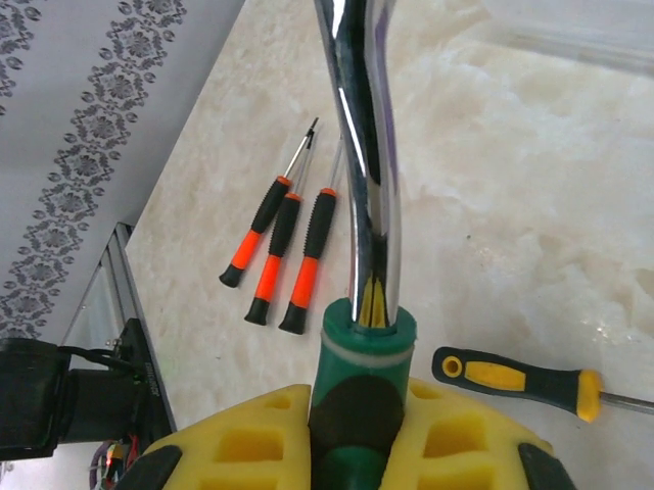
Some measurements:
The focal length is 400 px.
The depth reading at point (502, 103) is 196 mm.
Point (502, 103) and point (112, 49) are 496 mm apart.
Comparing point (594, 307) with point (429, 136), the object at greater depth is point (429, 136).
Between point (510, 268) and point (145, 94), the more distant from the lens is point (145, 94).
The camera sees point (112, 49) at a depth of 496 mm.
